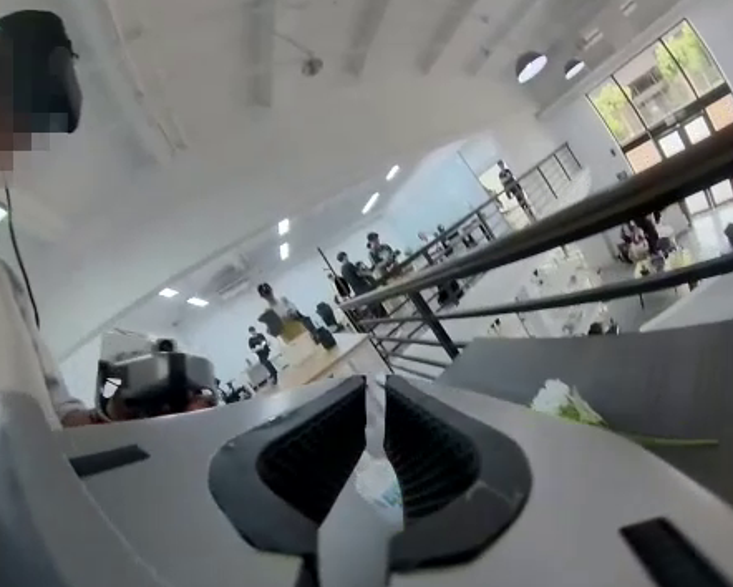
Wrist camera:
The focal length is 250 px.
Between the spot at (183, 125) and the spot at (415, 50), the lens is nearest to the spot at (183, 125).
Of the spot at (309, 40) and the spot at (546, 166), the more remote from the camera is the spot at (546, 166).
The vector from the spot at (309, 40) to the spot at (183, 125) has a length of 1.56 metres.
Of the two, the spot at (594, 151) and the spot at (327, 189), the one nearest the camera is the spot at (327, 189).
